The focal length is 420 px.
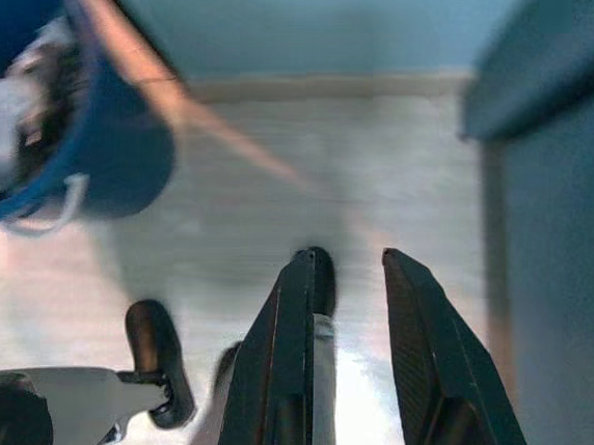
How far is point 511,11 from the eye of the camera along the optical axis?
1.430 feet

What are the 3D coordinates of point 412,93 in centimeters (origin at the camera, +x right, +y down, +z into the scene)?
(18.0, -20.0, 64.4)

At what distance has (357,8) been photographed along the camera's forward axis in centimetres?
45.4

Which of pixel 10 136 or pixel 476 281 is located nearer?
pixel 10 136

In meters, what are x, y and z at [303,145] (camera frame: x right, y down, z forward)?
(0.011, -0.120, 0.656)

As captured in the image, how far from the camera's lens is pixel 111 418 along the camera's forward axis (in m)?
0.49

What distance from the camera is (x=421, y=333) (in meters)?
0.08

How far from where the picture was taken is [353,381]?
25.05 inches

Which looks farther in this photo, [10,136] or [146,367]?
[146,367]

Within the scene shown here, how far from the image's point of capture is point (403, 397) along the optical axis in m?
0.08

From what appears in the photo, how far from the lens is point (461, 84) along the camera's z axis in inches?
24.03

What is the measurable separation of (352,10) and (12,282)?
0.63 meters

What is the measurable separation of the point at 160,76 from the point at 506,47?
1.668 ft

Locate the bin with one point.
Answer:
(129,153)

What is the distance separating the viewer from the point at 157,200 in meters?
0.67

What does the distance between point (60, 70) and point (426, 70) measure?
1.545 feet

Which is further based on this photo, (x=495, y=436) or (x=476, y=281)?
(x=476, y=281)

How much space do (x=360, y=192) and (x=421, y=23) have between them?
0.26 m
